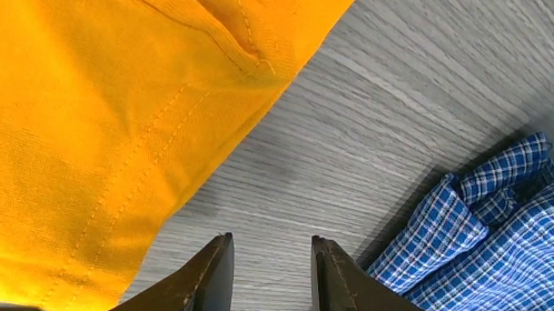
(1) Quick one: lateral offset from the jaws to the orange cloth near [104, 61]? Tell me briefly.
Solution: Estimate: 44 millimetres to the left.
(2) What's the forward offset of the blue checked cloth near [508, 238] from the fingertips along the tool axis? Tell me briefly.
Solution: Looks like 23 millimetres.
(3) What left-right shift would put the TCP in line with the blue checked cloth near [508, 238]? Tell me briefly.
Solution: 100 millimetres to the right or so.
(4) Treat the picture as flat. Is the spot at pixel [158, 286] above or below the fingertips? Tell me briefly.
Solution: The spot at pixel [158, 286] appears below the fingertips in the picture.
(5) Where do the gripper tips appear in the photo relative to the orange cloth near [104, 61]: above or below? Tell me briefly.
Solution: The gripper tips appear below the orange cloth near [104, 61] in the photo.
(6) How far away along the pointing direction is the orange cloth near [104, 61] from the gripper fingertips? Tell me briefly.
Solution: Something like 16 millimetres.
